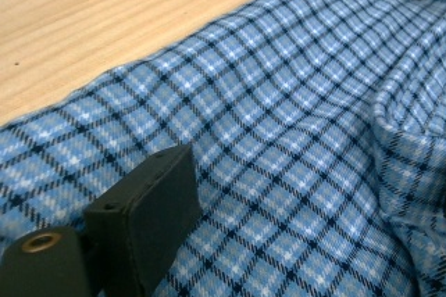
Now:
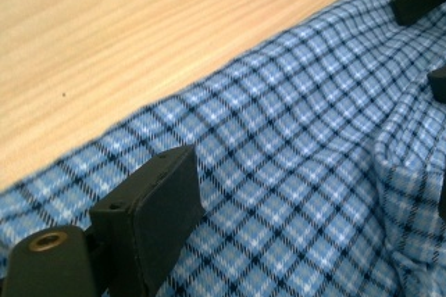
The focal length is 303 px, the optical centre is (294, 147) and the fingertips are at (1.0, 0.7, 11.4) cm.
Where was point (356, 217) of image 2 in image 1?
[357, 196]
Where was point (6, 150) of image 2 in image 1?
out of view
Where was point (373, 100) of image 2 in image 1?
[363, 62]
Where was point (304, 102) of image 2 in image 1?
[287, 67]
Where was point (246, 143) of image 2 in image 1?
[223, 114]
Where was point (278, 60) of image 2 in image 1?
[257, 21]
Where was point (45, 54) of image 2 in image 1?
out of view
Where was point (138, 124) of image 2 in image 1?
[108, 94]
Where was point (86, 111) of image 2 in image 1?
[43, 81]
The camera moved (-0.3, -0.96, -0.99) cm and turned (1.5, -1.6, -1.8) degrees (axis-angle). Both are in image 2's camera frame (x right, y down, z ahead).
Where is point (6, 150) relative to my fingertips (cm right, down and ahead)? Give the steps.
Match in image 1: out of view, so can't triangulate
Depth ≈ 11.4 cm
Right of the camera ≈ -11.0 cm
Down from the camera ≈ 0.1 cm
Offset = (right, down, depth) - fingertips = (-11.0, 0.1, 11.4) - (1.0, 0.7, 11.4) = (-12.0, -0.6, 0.0) cm
Would closing now pinch that exact spot? no
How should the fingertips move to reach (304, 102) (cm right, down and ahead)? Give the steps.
Match in image 1: (287, 67)
Lens distortion: small
Without the rotation = (287, 67) rotated by (-1.5, 1.6, 1.8) degrees = (298, 75)
Disparity in y = 75 - 102 = -27 px
Pixels from centre = 75 - 147 = -72 px
Depth = (focal length * move down - pixels from centre * move ahead) / disparity = (303 * (-0.96) - (-72) * (-0.99)) / (-27) = (-290.88 - 71.28) / (-27) = -362.16 / (-27) = 13.4 cm
Right of the camera = (x - centre x) * depth / focal length = (304 - 294) * 13.4 / 303 = 0.4 cm
Down from the camera = (y - centre y) * depth / focal length = (102 - 147) * 13.4 / 303 = -2.0 cm
Offset = (right, down, depth) - fingertips = (0.4, -2.0, 13.4) - (1.0, 0.7, 11.4) = (-0.6, -2.7, 2.0) cm
Would closing now pinch that exact spot? no
